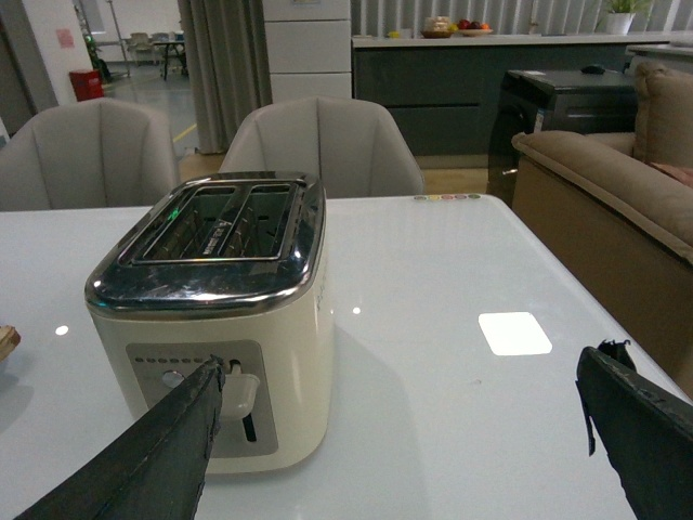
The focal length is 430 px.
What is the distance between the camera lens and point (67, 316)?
55.7 centimetres

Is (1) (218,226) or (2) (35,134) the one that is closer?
(1) (218,226)

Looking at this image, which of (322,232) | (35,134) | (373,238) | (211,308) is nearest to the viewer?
(211,308)

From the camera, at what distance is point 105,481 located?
0.064 m

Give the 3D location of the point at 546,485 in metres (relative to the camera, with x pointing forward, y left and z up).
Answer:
(0.349, -0.162, -0.180)

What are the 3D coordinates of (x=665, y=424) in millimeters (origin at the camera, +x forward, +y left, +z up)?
(74, -55, -28)

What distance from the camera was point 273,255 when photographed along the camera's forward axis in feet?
0.978

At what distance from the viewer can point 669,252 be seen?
97.9 centimetres

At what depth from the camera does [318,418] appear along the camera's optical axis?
1.132ft

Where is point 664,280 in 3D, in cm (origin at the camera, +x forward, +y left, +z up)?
(100.2, -74.3, -3.5)

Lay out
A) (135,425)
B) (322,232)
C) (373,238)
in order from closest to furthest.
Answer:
(135,425)
(322,232)
(373,238)

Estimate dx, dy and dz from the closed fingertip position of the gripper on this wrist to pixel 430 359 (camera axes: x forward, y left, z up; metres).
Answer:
(0.378, -0.084, -0.082)

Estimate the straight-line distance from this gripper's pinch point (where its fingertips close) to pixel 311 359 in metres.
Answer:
0.212

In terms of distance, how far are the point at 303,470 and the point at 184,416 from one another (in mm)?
319

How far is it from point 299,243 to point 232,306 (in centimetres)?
7.8

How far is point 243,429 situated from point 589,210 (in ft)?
4.235

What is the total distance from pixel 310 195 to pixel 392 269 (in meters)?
0.277

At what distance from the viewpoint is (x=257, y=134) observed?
1017mm

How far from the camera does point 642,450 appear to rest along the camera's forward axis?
3.16 inches

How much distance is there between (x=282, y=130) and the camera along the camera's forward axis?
102.8cm

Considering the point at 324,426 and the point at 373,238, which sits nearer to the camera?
the point at 324,426

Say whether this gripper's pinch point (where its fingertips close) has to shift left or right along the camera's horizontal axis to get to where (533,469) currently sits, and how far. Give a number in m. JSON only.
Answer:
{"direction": "right", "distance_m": 0.149}

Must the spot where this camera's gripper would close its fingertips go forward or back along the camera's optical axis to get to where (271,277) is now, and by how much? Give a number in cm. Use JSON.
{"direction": "forward", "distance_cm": 16.8}

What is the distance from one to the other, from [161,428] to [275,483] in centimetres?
31.8

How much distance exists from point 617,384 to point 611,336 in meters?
0.497

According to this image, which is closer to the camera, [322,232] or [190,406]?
[190,406]

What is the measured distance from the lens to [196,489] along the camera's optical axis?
0.086 metres
